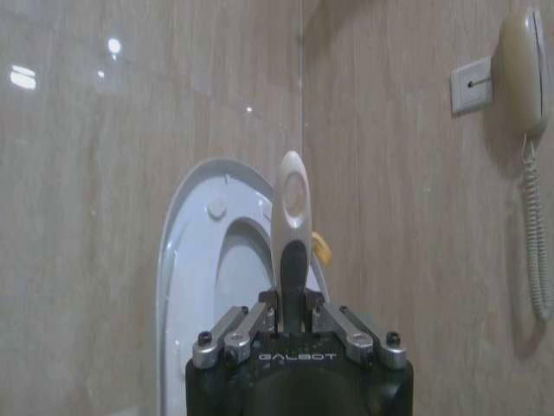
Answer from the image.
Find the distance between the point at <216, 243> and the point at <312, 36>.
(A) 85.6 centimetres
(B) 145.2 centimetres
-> A
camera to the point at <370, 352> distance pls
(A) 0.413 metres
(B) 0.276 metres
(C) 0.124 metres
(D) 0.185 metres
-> C
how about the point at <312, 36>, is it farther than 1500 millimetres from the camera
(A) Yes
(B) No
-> B
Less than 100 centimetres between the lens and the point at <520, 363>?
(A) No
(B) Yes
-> B
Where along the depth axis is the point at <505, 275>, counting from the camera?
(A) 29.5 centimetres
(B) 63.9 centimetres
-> B
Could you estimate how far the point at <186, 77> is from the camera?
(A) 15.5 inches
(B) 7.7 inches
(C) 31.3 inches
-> C
